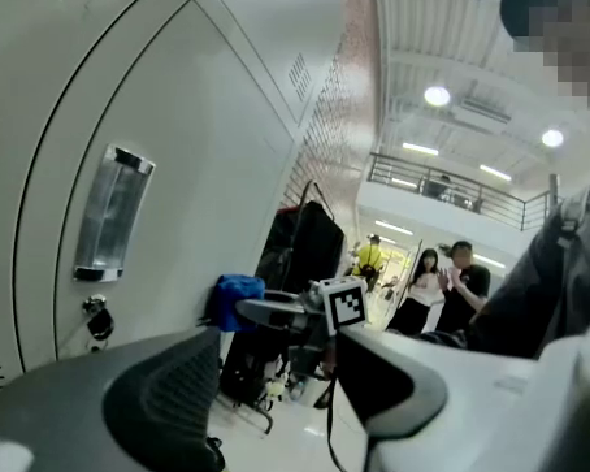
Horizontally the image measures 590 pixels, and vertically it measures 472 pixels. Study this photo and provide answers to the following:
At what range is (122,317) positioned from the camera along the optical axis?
13.9cm

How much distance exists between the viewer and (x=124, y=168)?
0.113 metres

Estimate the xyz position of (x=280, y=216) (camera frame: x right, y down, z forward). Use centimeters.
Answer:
(-9.4, -12.5, 123.8)

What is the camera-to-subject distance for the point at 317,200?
128.6 cm

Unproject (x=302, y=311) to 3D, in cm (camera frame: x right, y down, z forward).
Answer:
(1.1, 10.4, 26.1)

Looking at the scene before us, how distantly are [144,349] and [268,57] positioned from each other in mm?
320

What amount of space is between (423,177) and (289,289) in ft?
16.825

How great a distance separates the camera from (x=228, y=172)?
0.218 metres

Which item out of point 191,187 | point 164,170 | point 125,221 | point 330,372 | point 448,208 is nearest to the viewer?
point 125,221

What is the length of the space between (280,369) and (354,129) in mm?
2989

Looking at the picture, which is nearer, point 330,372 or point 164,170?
point 164,170

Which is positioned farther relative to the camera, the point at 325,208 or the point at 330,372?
the point at 325,208

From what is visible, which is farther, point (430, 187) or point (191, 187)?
point (430, 187)

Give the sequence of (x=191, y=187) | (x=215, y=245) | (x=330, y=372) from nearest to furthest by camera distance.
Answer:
(x=191, y=187)
(x=215, y=245)
(x=330, y=372)

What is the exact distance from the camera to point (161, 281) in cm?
17.5

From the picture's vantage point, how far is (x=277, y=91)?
248mm

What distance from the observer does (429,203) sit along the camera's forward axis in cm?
417.0

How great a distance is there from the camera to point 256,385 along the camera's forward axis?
34.60 inches

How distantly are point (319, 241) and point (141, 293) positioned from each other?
1.026 m

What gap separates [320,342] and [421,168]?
226.17 inches

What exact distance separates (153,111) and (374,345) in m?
0.214

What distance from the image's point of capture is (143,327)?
162mm

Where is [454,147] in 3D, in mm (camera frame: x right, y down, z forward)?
(4300, -2371, 4264)
